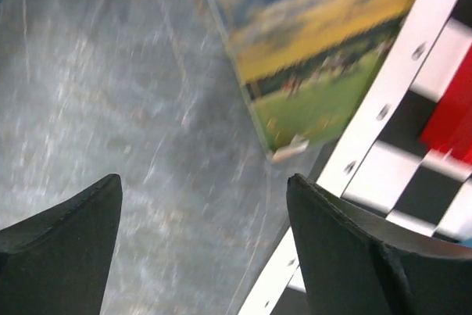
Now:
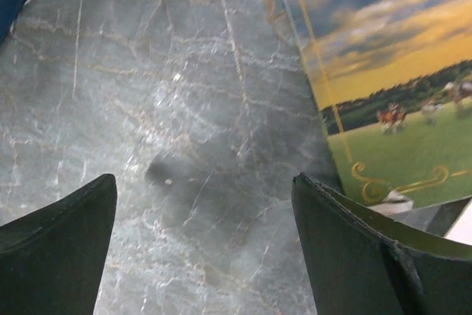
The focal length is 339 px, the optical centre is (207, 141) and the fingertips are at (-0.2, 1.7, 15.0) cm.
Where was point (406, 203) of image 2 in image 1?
[305, 141]
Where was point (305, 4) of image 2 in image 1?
[226, 3]
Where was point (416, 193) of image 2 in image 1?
[310, 134]
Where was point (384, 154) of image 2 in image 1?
[288, 111]
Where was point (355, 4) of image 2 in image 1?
[262, 4]
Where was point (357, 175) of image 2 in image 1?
[272, 127]
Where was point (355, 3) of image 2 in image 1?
[262, 3]
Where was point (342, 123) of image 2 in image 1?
[261, 92]
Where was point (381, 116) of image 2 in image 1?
[285, 85]
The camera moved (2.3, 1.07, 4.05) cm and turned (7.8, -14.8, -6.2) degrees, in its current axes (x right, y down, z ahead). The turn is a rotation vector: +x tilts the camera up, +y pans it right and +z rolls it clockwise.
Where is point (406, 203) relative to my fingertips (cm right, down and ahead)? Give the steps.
In image 1: (305, 141)
Lens distortion: small
With the camera's turn undone = (305, 141) rotated by (-7.8, 14.8, 6.2) degrees = (409, 208)
Disparity in y = 208 - 203 = 5 px, too small to triangulate
Depth ~ 13.4 cm
Right of the camera = (x - centre x) * depth / focal length = (406 - 207) * 13.4 / 339 = 7.9 cm
Down from the camera = (y - centre y) * depth / focal length = (203 - 141) * 13.4 / 339 = 2.5 cm
From the fingertips = (right, down, depth) - fingertips = (7.9, 2.5, 13.4) - (-0.2, 1.7, 15.0) = (8.1, 0.8, -1.6) cm
Between the fingers? no
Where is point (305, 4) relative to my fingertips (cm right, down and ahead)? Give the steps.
In image 1: (226, 3)
Lens distortion: small
With the camera's turn undone = (226, 3) rotated by (-7.8, 14.8, 6.2) degrees = (327, 56)
Disparity in y = 56 - 4 = 52 px
Pixels from centre = 56 - 141 = -85 px
Depth = (focal length * move down - pixels from centre * move ahead) / disparity = (339 * 1.07 - (-85) * 4.05) / 52 = (362.73 - (-344.25)) / 52 = 706.98 / 52 = 13.6 cm
Right of the camera = (x - centre x) * depth / focal length = (305 - 207) * 13.6 / 339 = 3.9 cm
Down from the camera = (y - centre y) * depth / focal length = (4 - 141) * 13.6 / 339 = -5.5 cm
From the fingertips = (right, down, depth) - fingertips = (3.9, -5.5, 13.6) - (-0.2, 1.7, 15.0) = (4.1, -7.2, -1.4) cm
Between the fingers? no
